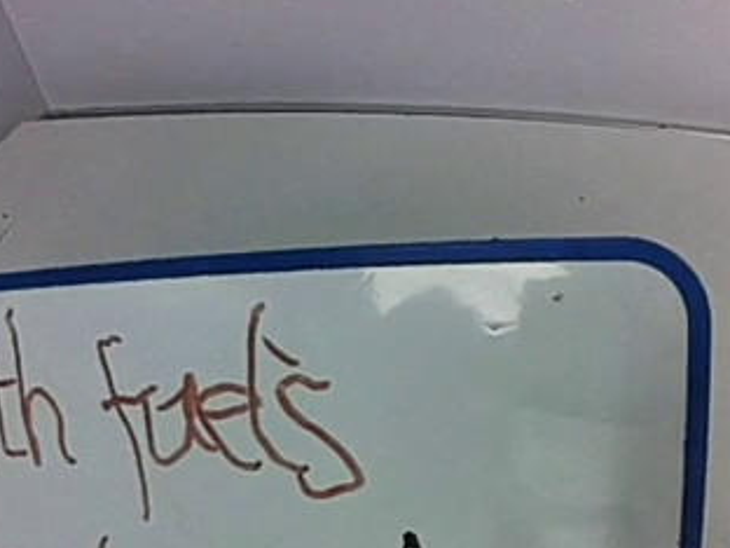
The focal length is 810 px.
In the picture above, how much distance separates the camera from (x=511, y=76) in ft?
2.147

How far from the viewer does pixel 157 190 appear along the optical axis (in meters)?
0.666

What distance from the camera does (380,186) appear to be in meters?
0.594

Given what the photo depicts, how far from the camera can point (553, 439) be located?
200 mm

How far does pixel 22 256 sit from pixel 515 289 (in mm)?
550

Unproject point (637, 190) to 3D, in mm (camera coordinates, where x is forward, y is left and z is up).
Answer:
(528, -184, 60)

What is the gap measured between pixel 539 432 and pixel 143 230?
47.9 cm

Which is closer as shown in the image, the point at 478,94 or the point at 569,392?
the point at 569,392

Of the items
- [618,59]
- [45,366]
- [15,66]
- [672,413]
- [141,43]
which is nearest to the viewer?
[672,413]

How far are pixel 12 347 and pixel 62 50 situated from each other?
0.704 m

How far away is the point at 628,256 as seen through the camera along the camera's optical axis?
18.8cm

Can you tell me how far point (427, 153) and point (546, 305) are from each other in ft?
1.408

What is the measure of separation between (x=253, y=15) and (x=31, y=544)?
572 mm

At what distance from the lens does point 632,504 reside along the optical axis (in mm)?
197

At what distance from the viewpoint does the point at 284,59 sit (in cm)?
73.8

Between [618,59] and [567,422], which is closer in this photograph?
[567,422]

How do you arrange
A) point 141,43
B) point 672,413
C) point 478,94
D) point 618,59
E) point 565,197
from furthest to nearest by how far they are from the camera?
point 141,43, point 478,94, point 618,59, point 565,197, point 672,413

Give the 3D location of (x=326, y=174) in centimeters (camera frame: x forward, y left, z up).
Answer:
(62.3, 3.0, 7.7)

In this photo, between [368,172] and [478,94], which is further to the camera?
[478,94]

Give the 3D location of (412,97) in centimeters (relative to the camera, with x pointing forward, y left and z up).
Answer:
(70.9, -4.1, 15.8)

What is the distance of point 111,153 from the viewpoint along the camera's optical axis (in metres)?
0.745

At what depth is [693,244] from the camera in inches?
18.80

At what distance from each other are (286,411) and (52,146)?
677 mm
